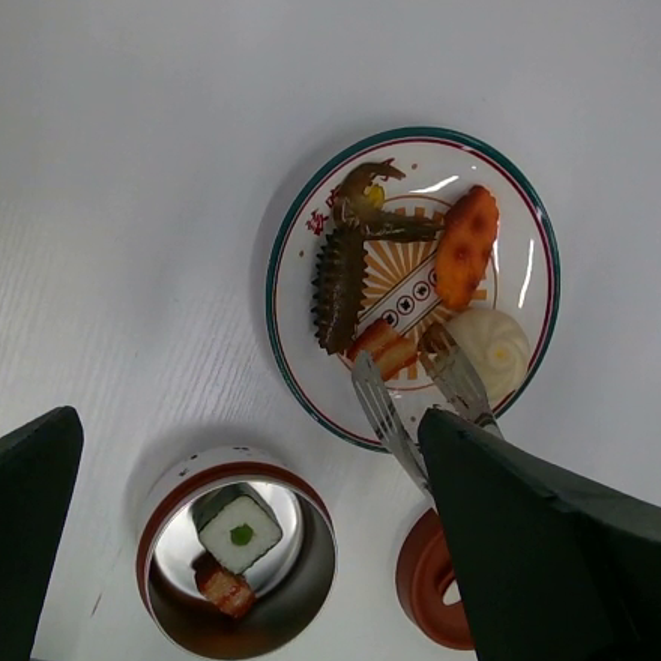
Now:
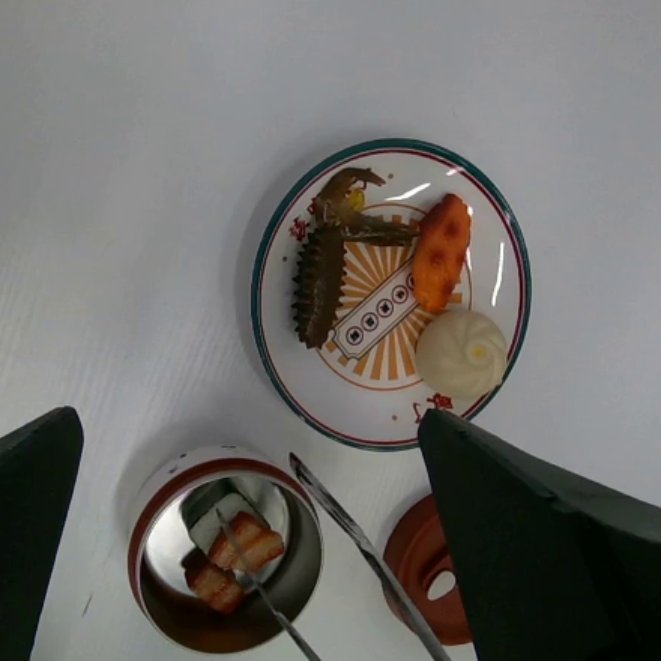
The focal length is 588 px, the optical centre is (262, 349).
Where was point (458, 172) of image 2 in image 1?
[487, 162]
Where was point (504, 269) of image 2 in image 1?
[532, 267]
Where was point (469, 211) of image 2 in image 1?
[497, 204]
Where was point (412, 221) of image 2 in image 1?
[436, 214]
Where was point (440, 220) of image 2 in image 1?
[467, 213]
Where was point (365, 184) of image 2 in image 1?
[386, 178]
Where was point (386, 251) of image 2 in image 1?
[408, 247]
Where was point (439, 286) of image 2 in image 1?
[463, 282]
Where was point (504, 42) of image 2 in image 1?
[538, 23]
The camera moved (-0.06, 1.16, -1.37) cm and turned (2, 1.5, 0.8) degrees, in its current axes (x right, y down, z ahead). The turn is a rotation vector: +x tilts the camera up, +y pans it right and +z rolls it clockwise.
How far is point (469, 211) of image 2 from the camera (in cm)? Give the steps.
Match in image 1: (497, 204)
Lens distortion: small
Without the rotation = (497, 204) rotated by (-2, -1.5, -0.8) degrees = (476, 224)
Parallax in y = 224 - 211 = 13 px
Pixels from centre = 224 - 349 = -125 px
Depth = (focal length * move down - pixels from centre * move ahead) / parallax = (588 * 1.16 - (-125) * (-1.37)) / 13 = (682.08 - 171.25) / 13 = 510.83 / 13 = 39.3 cm
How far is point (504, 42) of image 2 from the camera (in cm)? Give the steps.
Match in image 1: (538, 23)
Lens distortion: small
Without the rotation = (538, 23) rotated by (-2, -1.5, -0.8) degrees = (510, 49)
Parallax in y = 49 - 42 = 7 px, too small to triangulate
Depth by eye: about 40.0 cm
